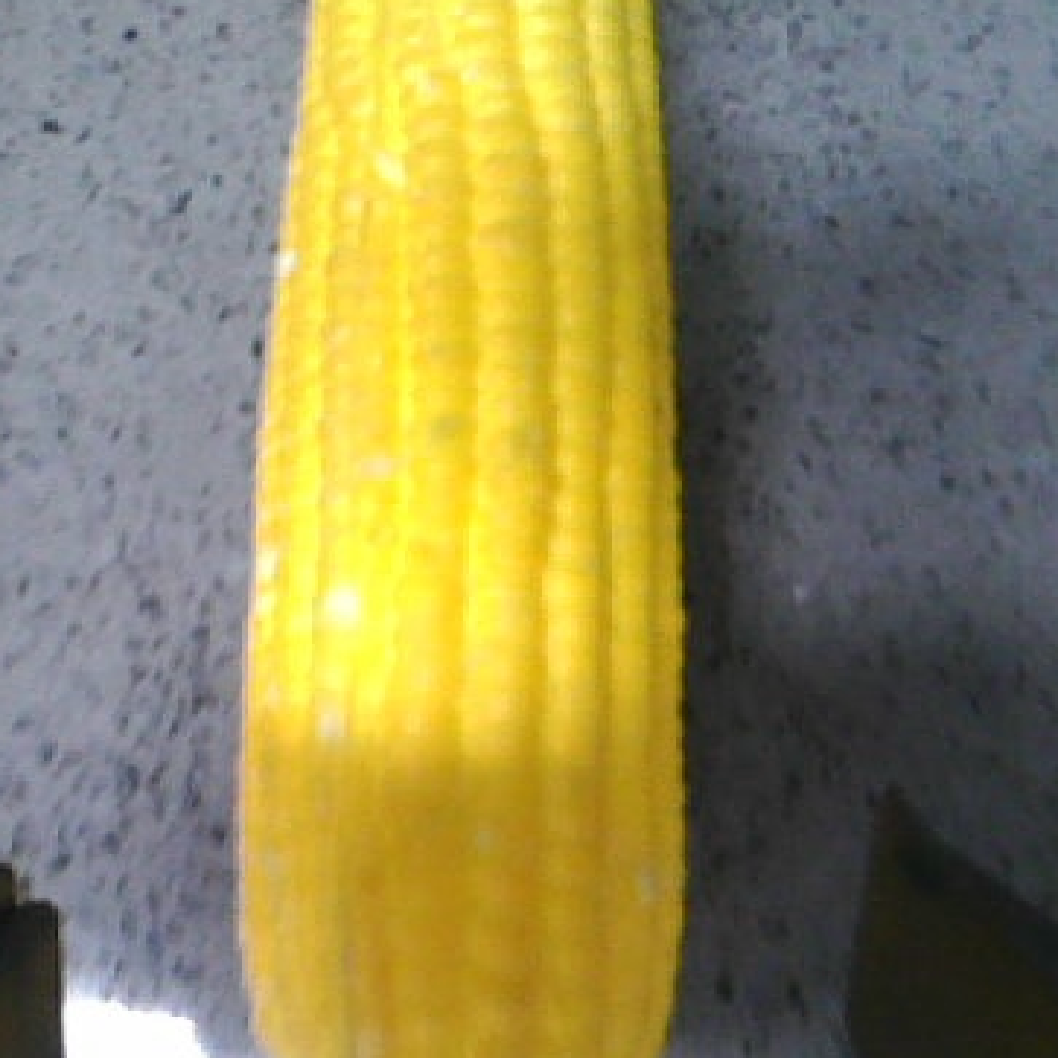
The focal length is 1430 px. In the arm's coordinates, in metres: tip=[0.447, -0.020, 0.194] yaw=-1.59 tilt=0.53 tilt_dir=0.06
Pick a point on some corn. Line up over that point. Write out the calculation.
Corn: at (461, 846)
Spot straight below the gripper: (471, 928)
Offset right in the image ≈ -0.001 m
Offset up in the image ≈ 0.008 m
Image right, in the arm's axes = (cos(yaw), sin(yaw)) = (cos(-1.59), sin(-1.59)) = (-0.019, -1.000)
Image up, in the arm's axes = (-sin(yaw), cos(yaw)) = (1.000, -0.019)
Move = offset right · image right + offset up · image up = -0.001 · (-0.019, -1.000) + 0.008 · (1.000, -0.019) = (0.008, 0.001) m
Goal = tip + move = (0.447, -0.020) + (0.008, 0.001) = (0.455, -0.019) m
Distance to move = √(0.008² + 0.001²) = 0.008 m
Already lined up (within 0.02 m)? 0.008 < 0.02, so yes
